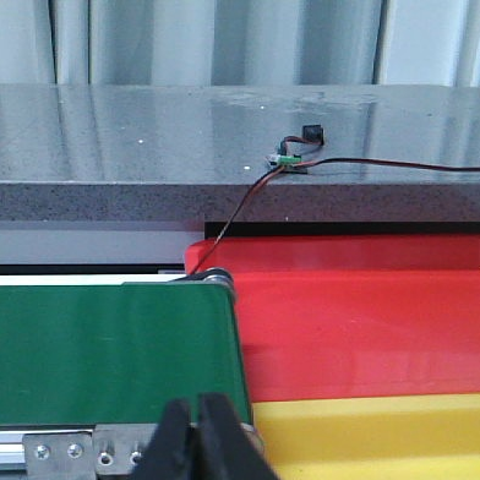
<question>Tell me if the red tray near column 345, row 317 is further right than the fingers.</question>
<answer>yep</answer>
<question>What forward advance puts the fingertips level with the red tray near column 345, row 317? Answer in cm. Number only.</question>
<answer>37.8</answer>
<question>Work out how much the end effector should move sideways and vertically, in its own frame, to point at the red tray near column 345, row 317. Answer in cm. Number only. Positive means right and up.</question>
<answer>12.7, -14.2</answer>
